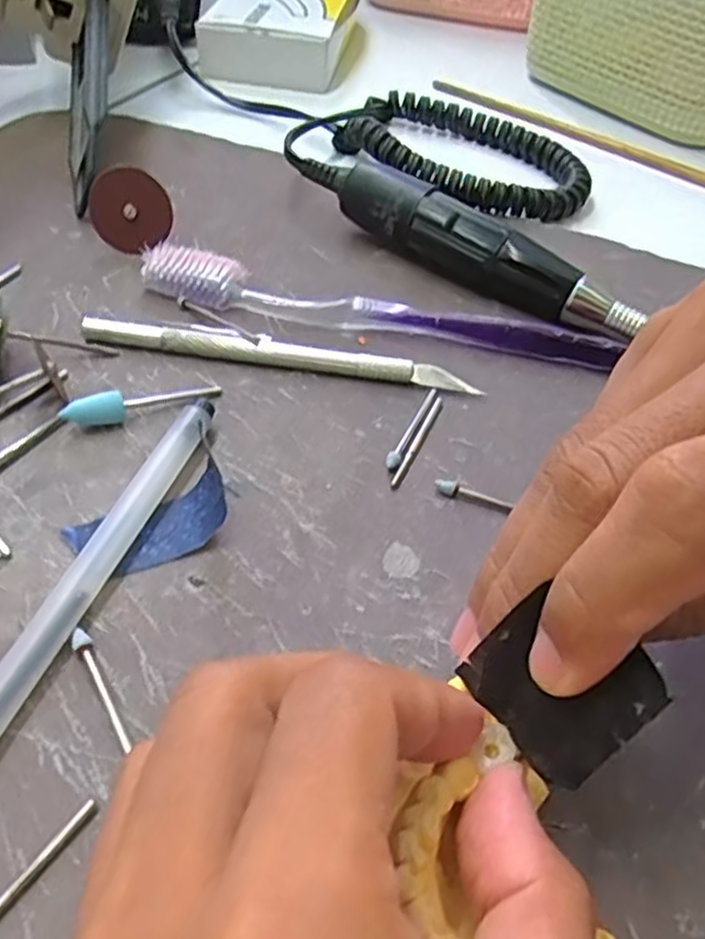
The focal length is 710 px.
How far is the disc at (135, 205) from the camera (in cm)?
28.3
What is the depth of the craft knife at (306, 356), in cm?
24.8
